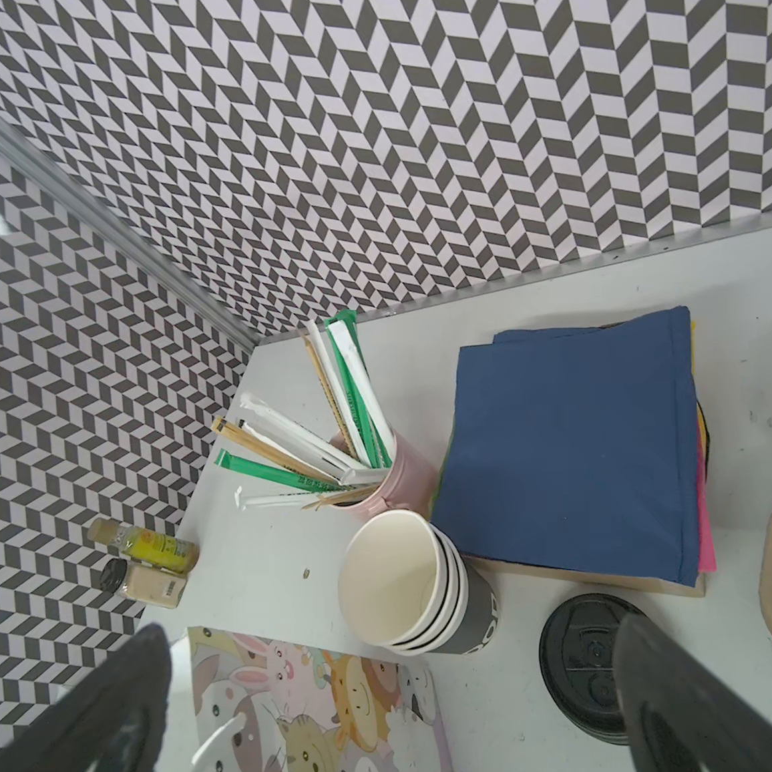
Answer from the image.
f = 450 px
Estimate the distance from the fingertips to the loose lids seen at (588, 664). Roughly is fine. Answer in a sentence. The gap between the jaw tips and the loose lids seen at (588, 664) is about 294 millimetres.
